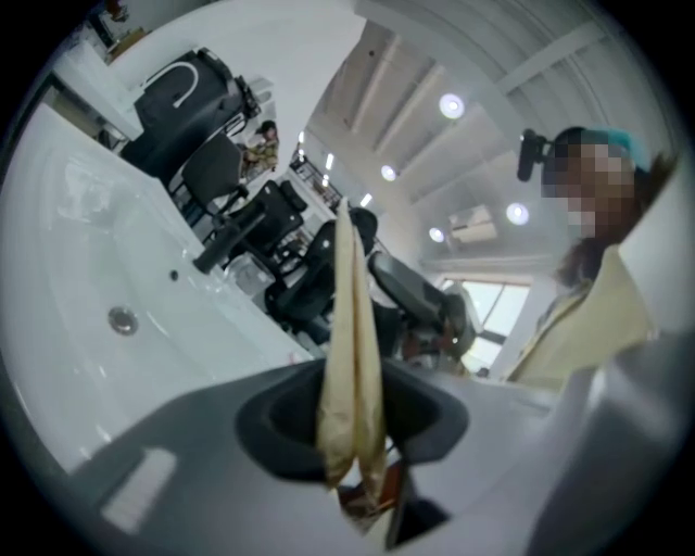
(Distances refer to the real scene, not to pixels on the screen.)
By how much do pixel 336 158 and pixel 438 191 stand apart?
4.135 m

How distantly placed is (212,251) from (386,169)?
6.060 meters

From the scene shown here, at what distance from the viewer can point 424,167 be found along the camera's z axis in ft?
16.129

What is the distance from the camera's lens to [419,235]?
6.740m

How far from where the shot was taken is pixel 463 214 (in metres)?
4.235

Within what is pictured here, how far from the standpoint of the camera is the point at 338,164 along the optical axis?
18.930ft

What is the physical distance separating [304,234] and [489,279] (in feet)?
20.786

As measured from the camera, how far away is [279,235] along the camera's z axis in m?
1.342

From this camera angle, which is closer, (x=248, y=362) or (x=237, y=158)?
(x=248, y=362)

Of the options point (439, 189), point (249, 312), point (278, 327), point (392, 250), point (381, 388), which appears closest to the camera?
point (381, 388)

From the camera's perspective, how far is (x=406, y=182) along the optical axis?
19.499 ft

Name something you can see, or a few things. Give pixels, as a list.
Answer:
- packets (351,327)

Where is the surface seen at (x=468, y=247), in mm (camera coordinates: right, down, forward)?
(4215, -1104, 4993)

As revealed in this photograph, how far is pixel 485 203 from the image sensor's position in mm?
3784

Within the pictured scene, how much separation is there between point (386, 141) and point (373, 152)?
0.783m

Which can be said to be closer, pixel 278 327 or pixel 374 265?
pixel 374 265

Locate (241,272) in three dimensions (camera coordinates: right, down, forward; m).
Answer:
(-0.227, -0.013, 0.308)

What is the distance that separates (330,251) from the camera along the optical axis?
38.73 inches
